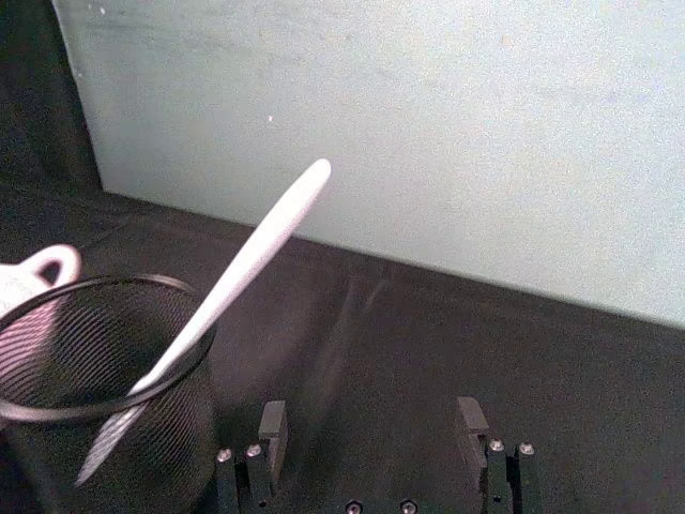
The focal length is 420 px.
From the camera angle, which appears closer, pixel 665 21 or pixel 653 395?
pixel 653 395

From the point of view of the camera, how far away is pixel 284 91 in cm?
70.9

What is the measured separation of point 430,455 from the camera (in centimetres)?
26.7

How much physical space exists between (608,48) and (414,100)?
26.0 cm

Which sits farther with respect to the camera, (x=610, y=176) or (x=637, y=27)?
(x=610, y=176)

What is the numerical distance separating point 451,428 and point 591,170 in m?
0.515

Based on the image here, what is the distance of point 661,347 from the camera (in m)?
0.350

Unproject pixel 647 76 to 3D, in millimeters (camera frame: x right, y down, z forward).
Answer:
(401, -238, 549)

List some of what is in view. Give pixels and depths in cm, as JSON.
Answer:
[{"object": "spoon", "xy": [244, 271], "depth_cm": 16.2}]

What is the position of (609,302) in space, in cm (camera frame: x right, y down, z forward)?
(45.8, 7.7, 71.6)

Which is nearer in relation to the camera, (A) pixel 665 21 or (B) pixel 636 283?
(A) pixel 665 21

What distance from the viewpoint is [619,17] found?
52.8cm

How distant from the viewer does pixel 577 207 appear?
0.655 m

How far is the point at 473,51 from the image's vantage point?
59.5 centimetres

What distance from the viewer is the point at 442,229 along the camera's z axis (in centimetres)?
74.5

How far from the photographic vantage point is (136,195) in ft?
3.057

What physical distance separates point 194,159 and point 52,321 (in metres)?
0.694

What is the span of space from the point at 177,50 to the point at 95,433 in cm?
74.8
